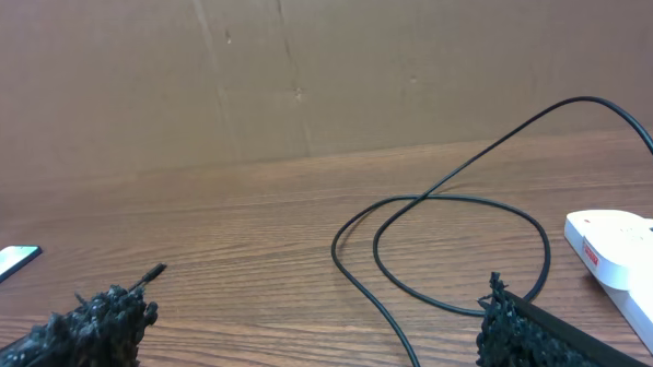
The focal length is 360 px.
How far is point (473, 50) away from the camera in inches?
20.94

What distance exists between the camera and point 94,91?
66.9 cm

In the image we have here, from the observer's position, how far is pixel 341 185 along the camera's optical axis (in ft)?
1.77

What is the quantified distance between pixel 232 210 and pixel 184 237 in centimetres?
7.9

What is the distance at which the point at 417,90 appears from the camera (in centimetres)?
57.1

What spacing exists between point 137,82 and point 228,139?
19.7cm

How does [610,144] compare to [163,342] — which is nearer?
[163,342]

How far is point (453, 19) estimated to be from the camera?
0.52 meters

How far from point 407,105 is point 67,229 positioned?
59.6 cm

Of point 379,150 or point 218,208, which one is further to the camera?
point 379,150

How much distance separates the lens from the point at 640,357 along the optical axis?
0.817 feet

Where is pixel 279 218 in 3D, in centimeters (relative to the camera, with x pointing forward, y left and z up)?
(48.4, 6.4, -4.8)

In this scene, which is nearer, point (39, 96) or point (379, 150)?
point (379, 150)

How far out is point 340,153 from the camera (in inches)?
25.20

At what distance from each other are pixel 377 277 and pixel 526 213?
0.19 meters

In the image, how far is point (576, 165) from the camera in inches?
18.54

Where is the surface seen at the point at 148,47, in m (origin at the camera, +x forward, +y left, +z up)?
(0.611, 0.315, 0.241)

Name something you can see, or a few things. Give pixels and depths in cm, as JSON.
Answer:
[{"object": "cardboard wall", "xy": [298, 59], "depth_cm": 57.9}]
